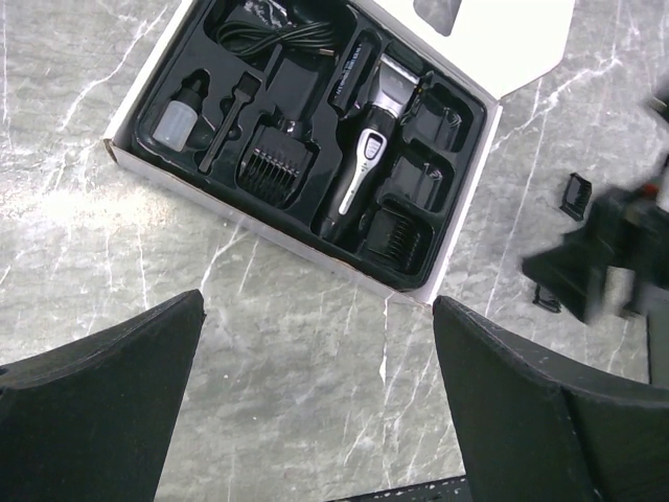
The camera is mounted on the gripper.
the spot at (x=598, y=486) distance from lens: 0.061 meters
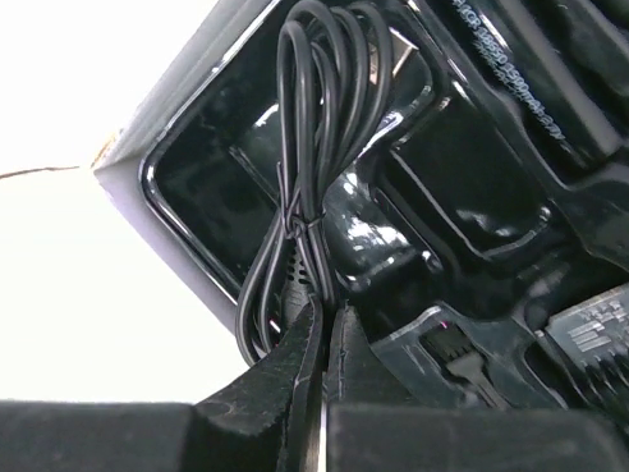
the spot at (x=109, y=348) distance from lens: 0.306 meters
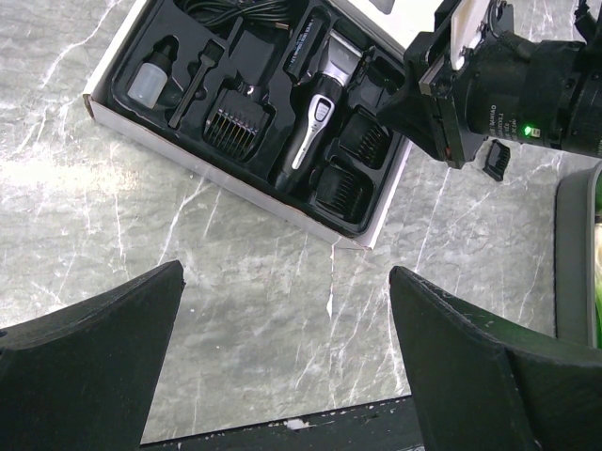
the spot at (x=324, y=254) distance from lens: 0.408 meters
